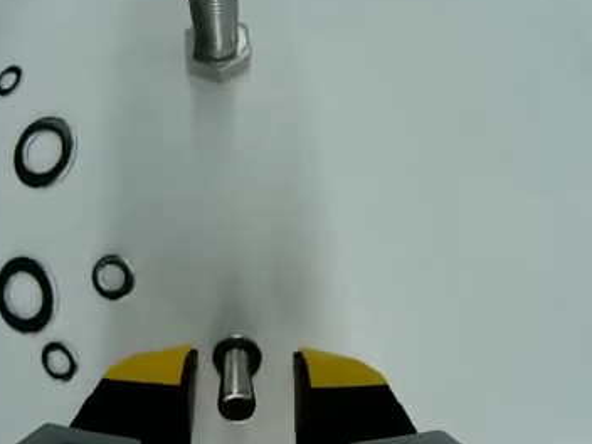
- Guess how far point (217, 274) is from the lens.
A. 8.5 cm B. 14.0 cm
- B
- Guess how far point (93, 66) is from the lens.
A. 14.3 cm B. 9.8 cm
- A
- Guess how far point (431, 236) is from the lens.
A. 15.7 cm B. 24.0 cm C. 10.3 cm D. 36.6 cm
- A
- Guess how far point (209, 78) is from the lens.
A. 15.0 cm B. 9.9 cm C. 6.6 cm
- A
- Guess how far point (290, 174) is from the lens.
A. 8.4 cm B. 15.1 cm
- B
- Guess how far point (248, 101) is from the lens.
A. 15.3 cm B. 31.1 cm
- A
